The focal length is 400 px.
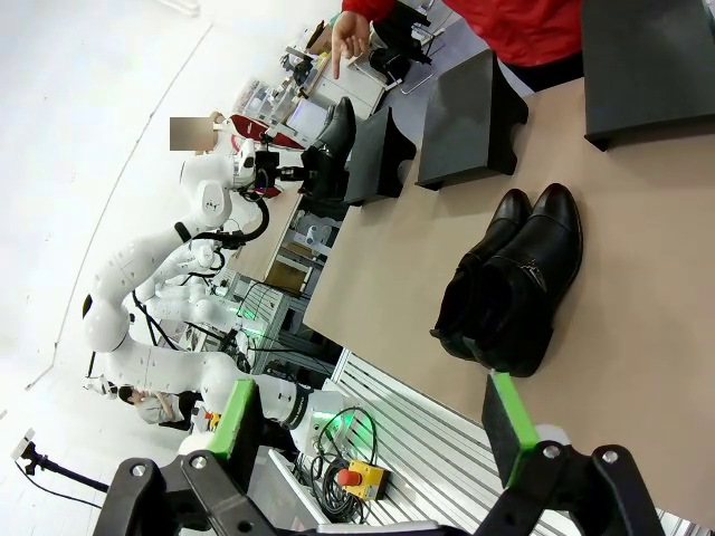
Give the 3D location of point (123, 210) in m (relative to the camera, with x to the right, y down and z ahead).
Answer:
(-2.672, -0.745, 4.039)

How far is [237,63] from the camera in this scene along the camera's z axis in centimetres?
436.7

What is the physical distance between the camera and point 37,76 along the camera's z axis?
330.4cm

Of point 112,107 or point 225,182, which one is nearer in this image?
point 225,182

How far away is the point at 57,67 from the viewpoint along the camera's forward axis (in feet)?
11.183

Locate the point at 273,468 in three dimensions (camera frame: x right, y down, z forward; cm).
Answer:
(-27.0, 60.8, 116.5)

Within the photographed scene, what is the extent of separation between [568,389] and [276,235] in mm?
1894

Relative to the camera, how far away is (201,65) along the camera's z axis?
420.6 centimetres

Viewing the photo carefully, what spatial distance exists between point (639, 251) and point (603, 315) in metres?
0.087

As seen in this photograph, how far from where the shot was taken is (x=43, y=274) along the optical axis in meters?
3.646

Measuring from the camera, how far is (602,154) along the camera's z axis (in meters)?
0.486

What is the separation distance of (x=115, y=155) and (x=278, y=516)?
4.389 metres

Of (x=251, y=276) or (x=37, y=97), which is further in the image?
(x=37, y=97)

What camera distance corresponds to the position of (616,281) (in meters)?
0.408

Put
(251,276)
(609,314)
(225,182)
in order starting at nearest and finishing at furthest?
(609,314)
(225,182)
(251,276)

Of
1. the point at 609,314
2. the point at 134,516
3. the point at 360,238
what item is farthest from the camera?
the point at 360,238

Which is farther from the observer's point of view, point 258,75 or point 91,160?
point 258,75

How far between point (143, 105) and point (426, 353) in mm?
4733

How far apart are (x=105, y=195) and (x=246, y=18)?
2.790m

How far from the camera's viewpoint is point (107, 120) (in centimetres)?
381.9

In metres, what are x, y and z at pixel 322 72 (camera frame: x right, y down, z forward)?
(-0.383, -2.160, 3.915)

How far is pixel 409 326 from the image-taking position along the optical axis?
751mm

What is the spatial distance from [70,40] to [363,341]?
5288mm
